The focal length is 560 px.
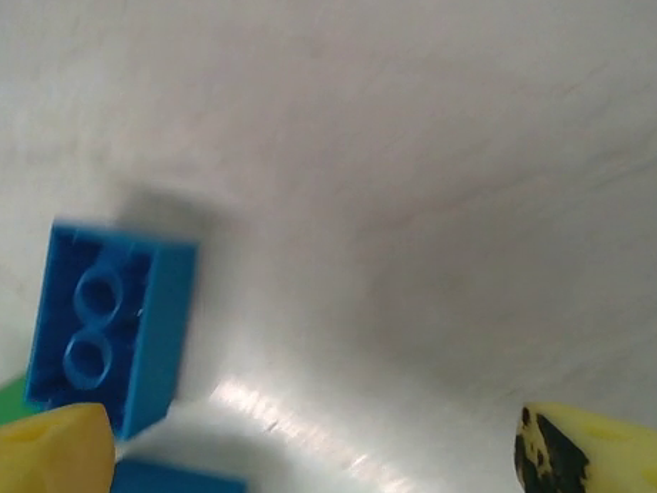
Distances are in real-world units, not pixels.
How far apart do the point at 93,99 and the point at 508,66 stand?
114 millimetres

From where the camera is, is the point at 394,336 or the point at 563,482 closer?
the point at 563,482

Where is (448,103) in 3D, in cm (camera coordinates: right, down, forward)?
(2.8, -3.4, 13.3)

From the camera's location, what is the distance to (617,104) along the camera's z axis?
12.4cm

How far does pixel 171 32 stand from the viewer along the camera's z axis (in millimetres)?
151

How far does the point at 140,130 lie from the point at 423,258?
3.39 inches

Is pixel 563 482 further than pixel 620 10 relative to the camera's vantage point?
No

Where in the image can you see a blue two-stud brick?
(114, 325)

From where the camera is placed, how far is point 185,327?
0.153m

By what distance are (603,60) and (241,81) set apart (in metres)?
0.087

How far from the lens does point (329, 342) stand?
5.62 inches

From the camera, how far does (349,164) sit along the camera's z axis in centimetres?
14.0

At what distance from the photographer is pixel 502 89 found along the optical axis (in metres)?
0.130

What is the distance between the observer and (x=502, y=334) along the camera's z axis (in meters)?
0.132

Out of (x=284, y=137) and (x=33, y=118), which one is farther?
(x=33, y=118)

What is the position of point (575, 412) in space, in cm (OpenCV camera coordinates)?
(3.7, 2.5, 8.7)

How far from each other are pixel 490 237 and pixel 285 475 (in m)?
0.080

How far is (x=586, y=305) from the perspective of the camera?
5.00 inches
